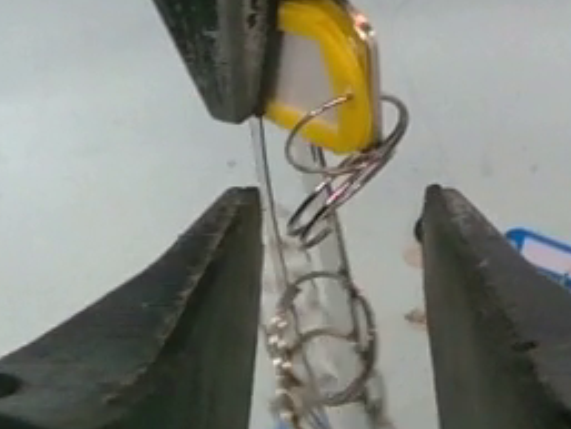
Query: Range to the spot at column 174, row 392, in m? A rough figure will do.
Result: About 0.07 meters
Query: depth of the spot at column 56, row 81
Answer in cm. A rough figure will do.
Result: About 52 centimeters
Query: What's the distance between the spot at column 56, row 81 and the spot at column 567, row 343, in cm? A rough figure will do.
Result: About 46 centimeters
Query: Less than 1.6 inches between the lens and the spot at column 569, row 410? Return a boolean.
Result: False
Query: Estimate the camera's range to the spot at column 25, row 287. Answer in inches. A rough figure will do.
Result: About 18 inches
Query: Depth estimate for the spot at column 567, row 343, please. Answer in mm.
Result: About 86 millimeters
